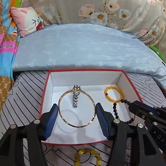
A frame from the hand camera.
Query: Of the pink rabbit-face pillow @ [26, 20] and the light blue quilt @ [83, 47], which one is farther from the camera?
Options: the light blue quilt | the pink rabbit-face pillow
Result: the pink rabbit-face pillow
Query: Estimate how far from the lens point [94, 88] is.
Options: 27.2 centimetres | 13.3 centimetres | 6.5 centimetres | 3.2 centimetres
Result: 27.2 centimetres
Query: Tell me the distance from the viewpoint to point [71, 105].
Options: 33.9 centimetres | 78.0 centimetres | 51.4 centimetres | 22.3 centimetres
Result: 22.3 centimetres
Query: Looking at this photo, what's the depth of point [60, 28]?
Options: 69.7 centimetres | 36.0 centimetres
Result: 69.7 centimetres
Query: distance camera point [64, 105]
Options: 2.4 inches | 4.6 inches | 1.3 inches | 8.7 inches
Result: 8.7 inches
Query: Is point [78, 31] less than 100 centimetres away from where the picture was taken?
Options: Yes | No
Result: Yes
